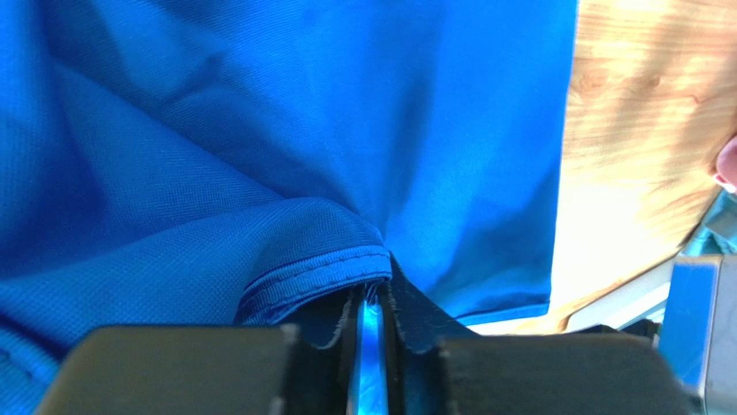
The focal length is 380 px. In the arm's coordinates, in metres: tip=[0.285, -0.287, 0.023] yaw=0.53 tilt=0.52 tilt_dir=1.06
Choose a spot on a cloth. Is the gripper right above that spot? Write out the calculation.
Cloth: pixel (257, 142)
Going straight down, the gripper lands at: (366, 251)
Offset right in the image ~ -0.035 m
Offset up in the image ~ 0.057 m
Image right, in the arm's axes = (cos(yaw), sin(yaw)) = (cos(0.53), sin(0.53)) = (0.863, 0.506)
Image up, in the arm's axes = (-sin(yaw), cos(yaw)) = (-0.506, 0.863)
Move = offset right * image right + offset up * image up = -0.035 * (0.863, 0.506) + 0.057 * (-0.506, 0.863) = (-0.059, 0.031) m
New position = tip + move = (0.285, -0.287) + (-0.059, 0.031) = (0.226, -0.256) m
Distance to move = sqrt((-0.059)**2 + 0.031**2) = 0.067 m
Lined up (within 0.02 m)? 0.067 >= 0.02, so no
